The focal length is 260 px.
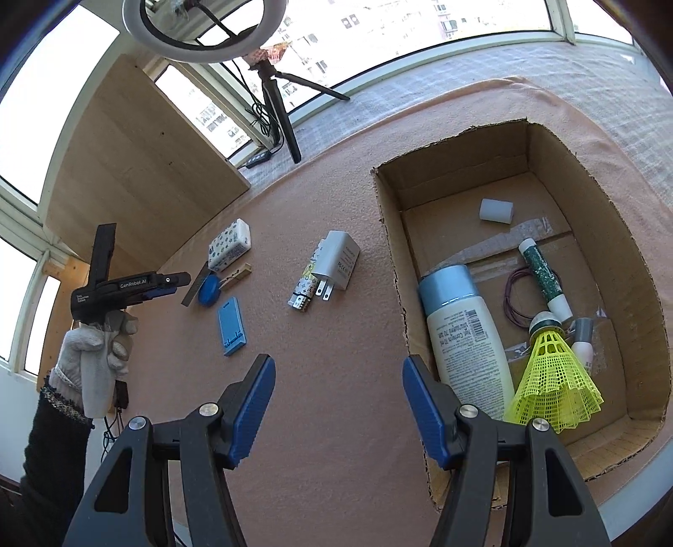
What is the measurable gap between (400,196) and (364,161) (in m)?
0.12

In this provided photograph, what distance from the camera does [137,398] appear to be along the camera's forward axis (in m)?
0.42

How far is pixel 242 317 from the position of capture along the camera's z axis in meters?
0.32

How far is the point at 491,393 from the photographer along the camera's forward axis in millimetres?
130

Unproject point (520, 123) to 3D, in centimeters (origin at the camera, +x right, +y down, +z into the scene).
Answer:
(16.0, -14.8, 14.9)

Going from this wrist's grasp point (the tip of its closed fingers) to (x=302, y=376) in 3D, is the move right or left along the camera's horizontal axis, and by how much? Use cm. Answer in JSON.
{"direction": "left", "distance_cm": 3.5}

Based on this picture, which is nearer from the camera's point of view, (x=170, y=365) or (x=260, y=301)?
(x=260, y=301)

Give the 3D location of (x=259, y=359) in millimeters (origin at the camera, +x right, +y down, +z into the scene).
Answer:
(-34, 29, 108)

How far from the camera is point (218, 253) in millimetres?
356

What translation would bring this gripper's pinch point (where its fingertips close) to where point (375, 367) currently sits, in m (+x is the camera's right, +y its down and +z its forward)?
(0.031, 0.026, 0.082)

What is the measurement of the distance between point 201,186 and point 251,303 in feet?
0.95

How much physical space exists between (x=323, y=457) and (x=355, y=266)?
0.19 meters

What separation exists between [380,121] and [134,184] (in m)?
0.49

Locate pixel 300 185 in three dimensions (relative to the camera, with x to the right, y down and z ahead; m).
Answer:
(-0.055, -0.159, 0.362)

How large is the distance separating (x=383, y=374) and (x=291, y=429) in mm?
108

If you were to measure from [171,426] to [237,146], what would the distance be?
0.62 meters

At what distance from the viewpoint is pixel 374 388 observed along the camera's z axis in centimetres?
20.4

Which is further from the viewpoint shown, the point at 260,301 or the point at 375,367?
the point at 260,301

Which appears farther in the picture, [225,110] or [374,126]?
[225,110]

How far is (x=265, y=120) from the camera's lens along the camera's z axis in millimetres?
413

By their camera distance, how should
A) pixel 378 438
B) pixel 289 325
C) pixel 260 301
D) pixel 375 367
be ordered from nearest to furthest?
pixel 378 438, pixel 375 367, pixel 289 325, pixel 260 301

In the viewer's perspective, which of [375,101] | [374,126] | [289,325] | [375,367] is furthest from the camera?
[375,101]

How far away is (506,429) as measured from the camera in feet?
0.21

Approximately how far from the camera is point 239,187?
447 mm

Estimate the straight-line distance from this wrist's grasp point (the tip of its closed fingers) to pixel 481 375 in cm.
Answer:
8.9

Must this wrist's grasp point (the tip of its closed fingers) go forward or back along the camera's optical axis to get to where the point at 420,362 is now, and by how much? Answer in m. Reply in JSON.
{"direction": "back", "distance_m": 0.027}

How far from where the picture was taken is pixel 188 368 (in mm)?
345
